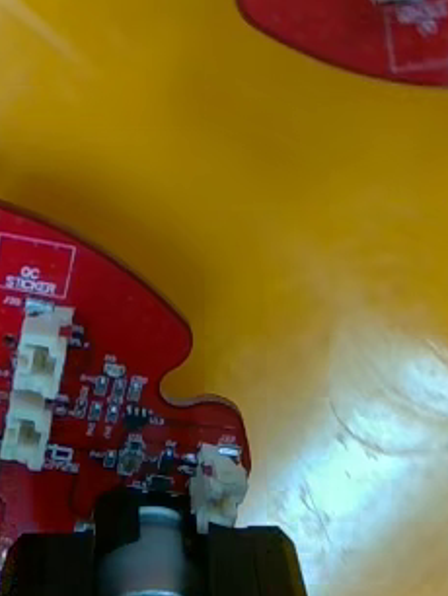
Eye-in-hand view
Input: How far is the surface at 110,219 to the surface at 187,464?
Output: roughly 1.4 inches
Input: From the camera's point of view, is the surface at 275,349 or the surface at 121,61 farther away?
Output: the surface at 275,349
Input: Find the depth of the surface at 110,219.
Output: roughly 4.1 inches
Input: What distance is there between the surface at 121,61 and the surface at 419,466?
Output: roughly 3.1 inches
Input: Tell me: the surface at 300,445 or the surface at 10,228, which is nearer the camera?
Output: the surface at 10,228
Input: Quick one: depth of the surface at 419,466?
Output: roughly 5.1 inches
